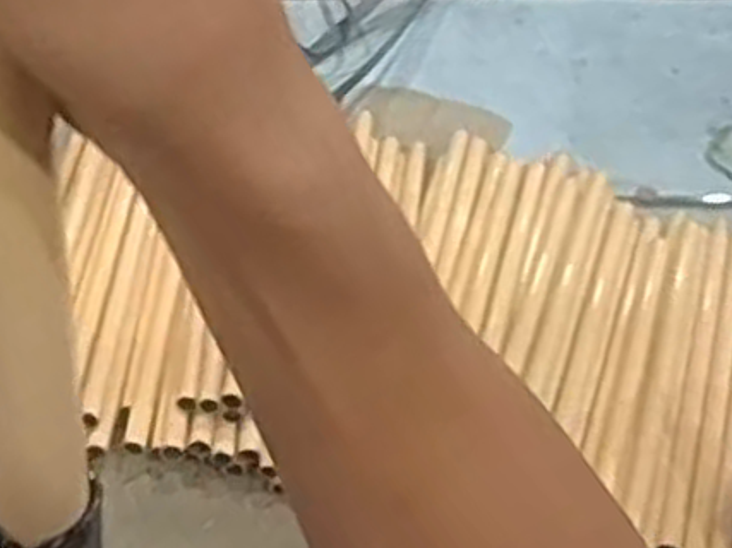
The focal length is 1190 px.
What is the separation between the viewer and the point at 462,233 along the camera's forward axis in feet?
5.471

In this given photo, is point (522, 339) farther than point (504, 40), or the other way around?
point (504, 40)

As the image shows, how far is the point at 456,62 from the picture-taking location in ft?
6.571

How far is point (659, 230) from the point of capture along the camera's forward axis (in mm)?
1737

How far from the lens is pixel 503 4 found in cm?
204.2

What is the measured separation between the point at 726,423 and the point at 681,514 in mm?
157

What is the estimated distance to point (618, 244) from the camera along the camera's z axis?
1706mm

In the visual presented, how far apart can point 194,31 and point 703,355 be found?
1451mm

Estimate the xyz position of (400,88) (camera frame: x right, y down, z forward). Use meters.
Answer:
(0.053, -0.301, 1.949)

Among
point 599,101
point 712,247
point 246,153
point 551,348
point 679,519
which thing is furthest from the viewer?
point 599,101

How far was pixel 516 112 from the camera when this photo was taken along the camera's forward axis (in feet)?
6.268

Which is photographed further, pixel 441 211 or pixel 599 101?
pixel 599 101

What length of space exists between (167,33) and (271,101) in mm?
32

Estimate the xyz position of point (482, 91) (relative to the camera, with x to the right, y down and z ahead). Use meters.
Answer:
(0.190, -0.301, 2.002)

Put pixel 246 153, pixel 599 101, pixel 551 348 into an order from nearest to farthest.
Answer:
pixel 246 153, pixel 551 348, pixel 599 101

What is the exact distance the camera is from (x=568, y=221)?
67.21 inches

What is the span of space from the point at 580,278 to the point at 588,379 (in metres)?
0.178

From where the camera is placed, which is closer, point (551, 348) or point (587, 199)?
point (551, 348)

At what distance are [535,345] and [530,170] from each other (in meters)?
0.299

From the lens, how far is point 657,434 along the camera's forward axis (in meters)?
1.484

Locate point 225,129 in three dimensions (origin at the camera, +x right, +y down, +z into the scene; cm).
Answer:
(-2.5, -2.6, 21.1)

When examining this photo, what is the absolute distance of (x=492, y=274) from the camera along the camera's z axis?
1618 mm

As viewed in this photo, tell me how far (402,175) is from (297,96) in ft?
5.037
